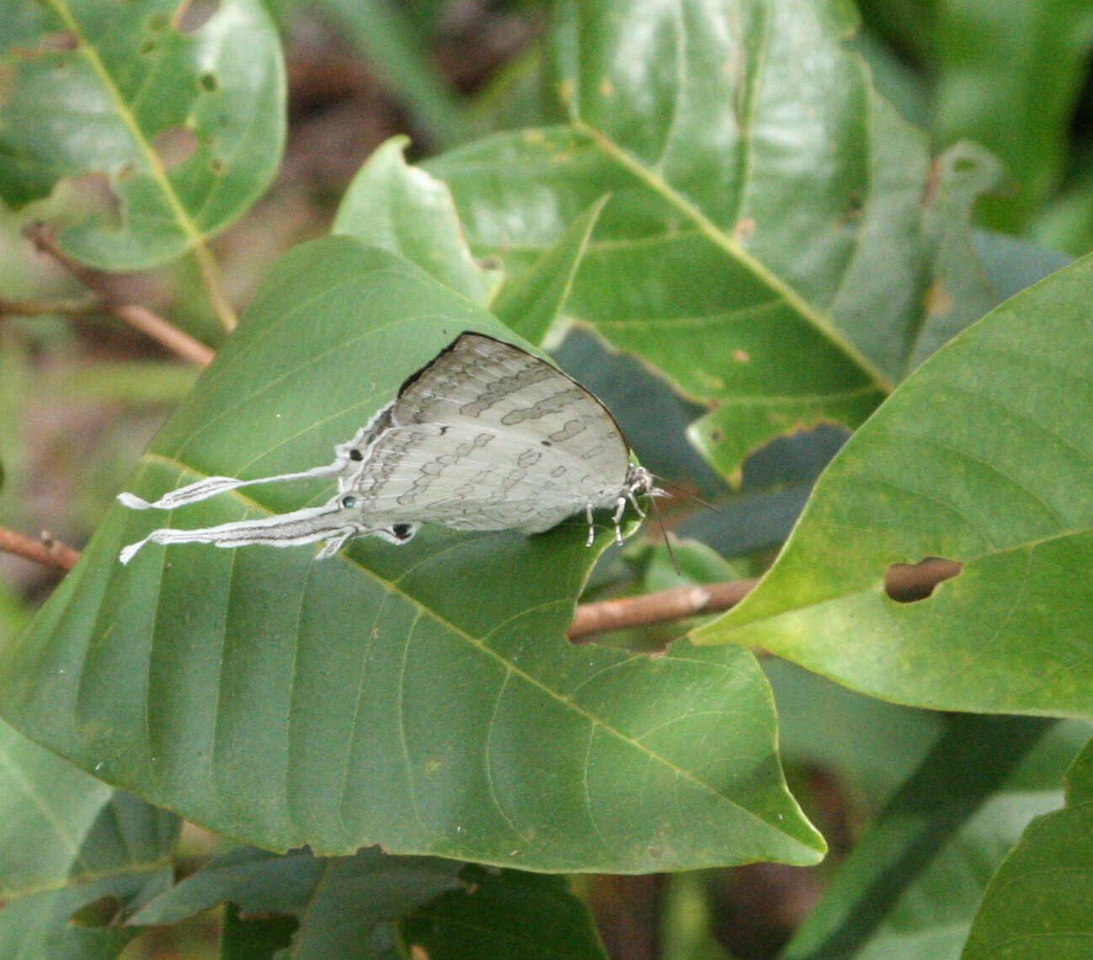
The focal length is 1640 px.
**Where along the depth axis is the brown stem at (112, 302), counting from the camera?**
Around 14.2 cm

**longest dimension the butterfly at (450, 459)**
Around 3.5 cm

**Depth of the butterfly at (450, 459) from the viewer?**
Around 11.6 cm

